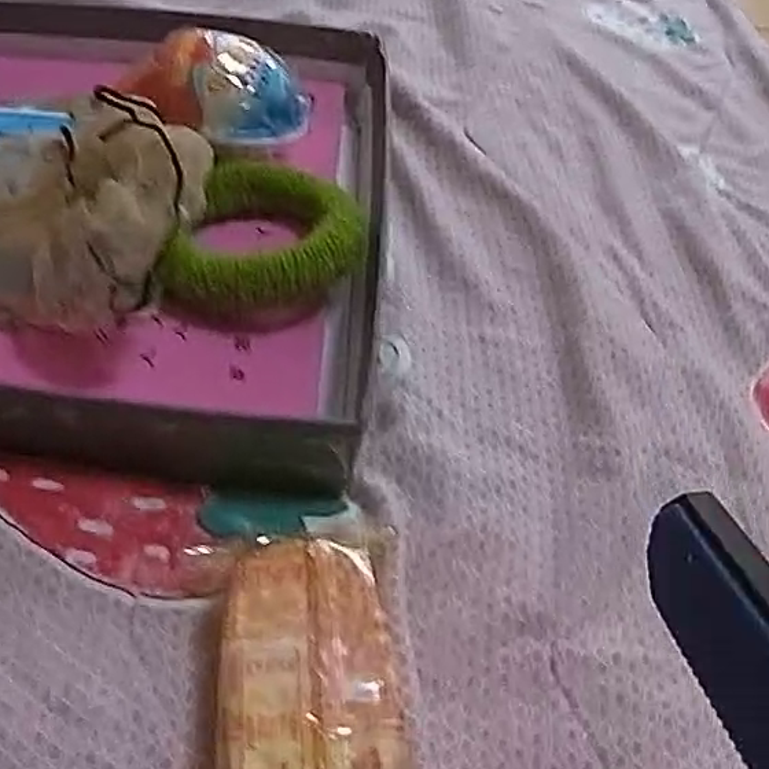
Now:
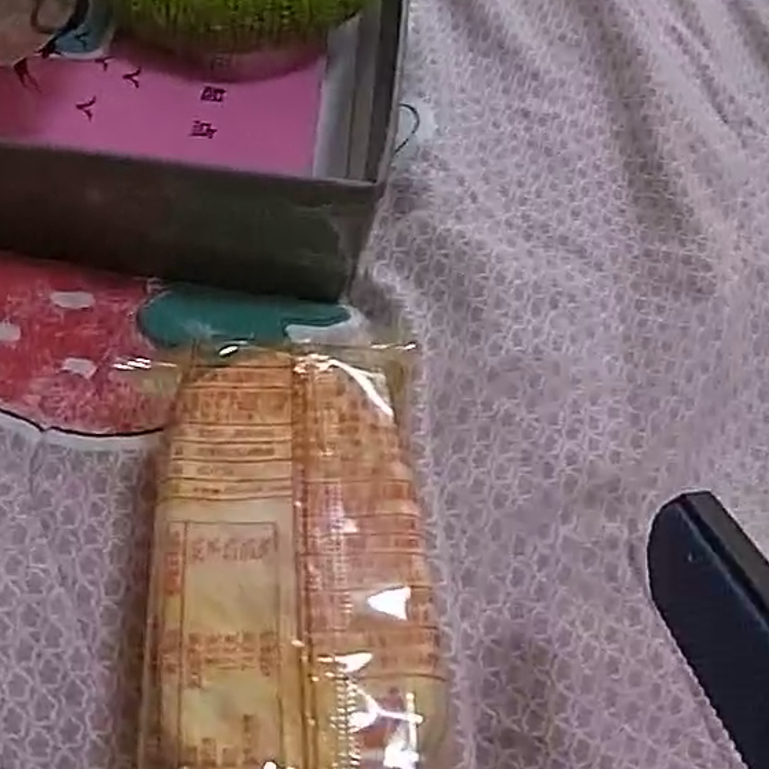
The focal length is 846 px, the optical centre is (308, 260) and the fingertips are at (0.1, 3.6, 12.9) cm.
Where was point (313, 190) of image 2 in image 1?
[318, 427]
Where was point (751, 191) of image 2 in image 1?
[665, 384]
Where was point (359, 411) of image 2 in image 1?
[351, 577]
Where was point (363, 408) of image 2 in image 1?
[354, 575]
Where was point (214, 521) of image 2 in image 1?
[259, 649]
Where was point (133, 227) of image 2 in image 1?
[190, 450]
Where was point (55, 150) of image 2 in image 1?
[131, 402]
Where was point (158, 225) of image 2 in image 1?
[208, 449]
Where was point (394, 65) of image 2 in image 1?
[374, 325]
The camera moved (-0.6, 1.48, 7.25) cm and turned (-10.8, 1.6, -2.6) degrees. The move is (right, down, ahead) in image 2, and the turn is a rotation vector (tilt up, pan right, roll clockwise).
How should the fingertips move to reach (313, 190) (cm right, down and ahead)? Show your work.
Same point in image 1: (318, 427)
Lens distortion: small
Without the rotation = (318, 427) rotated by (10.8, -1.6, 2.6) degrees = (290, 265)
Parallax in y = 265 - 190 = 75 px
Pixels from centre = 265 - 260 = 5 px
Depth = (focal length · move down - pixels from centre · move ahead) / parallax = (846 · 1.48 - 5 · 7.25) / 75 = (1252.08 - 36.25) / 75 = 1215.83 / 75 = 16.2 cm
Right of the camera = (x - centre x) · depth / focal length = (313 - 308) · 16.2 / 846 = 0.1 cm
Down from the camera = (y - centre y) · depth / focal length = (190 - 260) · 16.2 / 846 = -1.3 cm
From the fingertips = (right, down, depth) - fingertips = (0.1, -1.3, 16.2) - (0.1, 3.6, 12.9) = (0.0, -4.9, 3.3) cm
Between the fingers? no
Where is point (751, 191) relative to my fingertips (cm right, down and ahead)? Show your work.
Same point in image 1: (665, 384)
Lens distortion: too large to triangulate
Estimated depth ≈ 21.0 cm
Right of the camera ≈ 12.3 cm
Down from the camera ≈ -1.9 cm
From the fingertips = (right, down, depth) - fingertips = (12.3, -1.9, 21.0) - (0.1, 3.6, 12.9) = (12.2, -5.5, 8.1) cm
Between the fingers? no
